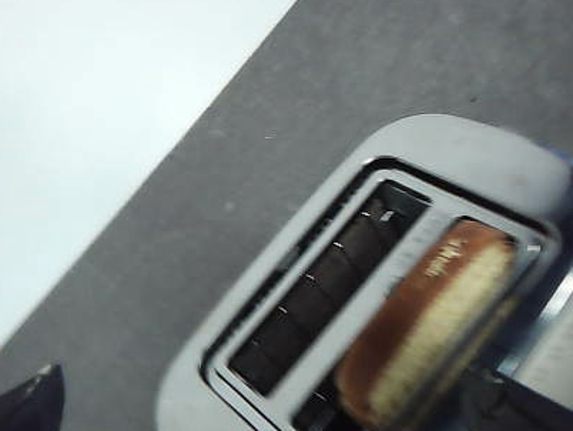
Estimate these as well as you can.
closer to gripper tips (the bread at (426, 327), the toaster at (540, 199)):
bread
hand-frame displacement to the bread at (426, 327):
right 7.0 cm, then down 5.4 cm, then forward 13.4 cm
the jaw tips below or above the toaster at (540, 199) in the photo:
below
